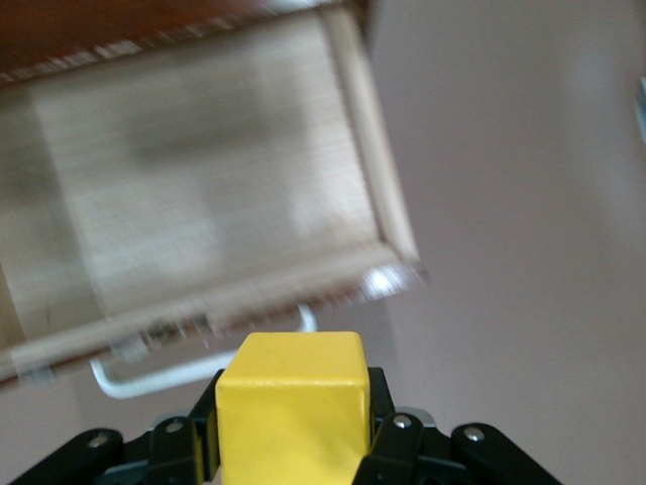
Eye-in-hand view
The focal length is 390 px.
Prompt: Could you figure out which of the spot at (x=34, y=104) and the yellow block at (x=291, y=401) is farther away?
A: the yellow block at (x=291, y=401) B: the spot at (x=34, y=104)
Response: B

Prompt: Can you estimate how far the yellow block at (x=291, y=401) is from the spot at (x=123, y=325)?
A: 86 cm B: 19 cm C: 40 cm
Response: B

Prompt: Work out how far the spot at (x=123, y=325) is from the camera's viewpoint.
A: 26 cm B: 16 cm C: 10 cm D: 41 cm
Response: A

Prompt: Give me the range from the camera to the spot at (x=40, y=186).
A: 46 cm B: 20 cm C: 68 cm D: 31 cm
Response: D

